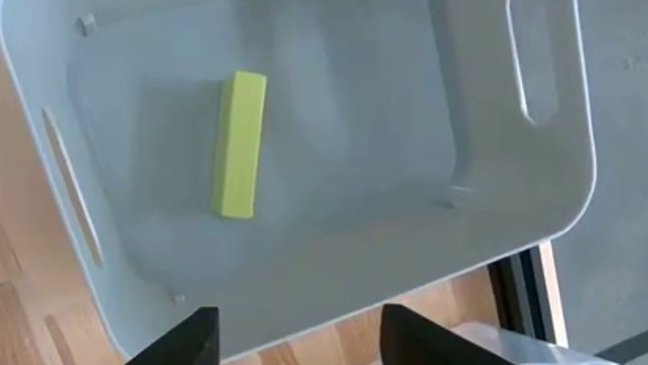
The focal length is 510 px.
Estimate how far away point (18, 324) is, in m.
0.239
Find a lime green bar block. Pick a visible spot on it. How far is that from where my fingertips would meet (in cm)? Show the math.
Where the fingertips would meet: pixel (307, 326), depth ≈ 10.9 cm
Lime green bar block: pixel (243, 93), depth ≈ 21.6 cm
Forward = object depth - fingertip depth = 21.6 - 10.9 = 10.7 cm
Right of the fingertips ≈ -1.7 cm
Down from the fingertips ≈ -8.0 cm
Total distance = √(forward² + right² + down²) = √(10.7² + (-1.7)² + (-8.0)²) = 13.5 cm
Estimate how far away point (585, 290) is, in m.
1.406
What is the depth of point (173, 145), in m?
0.241
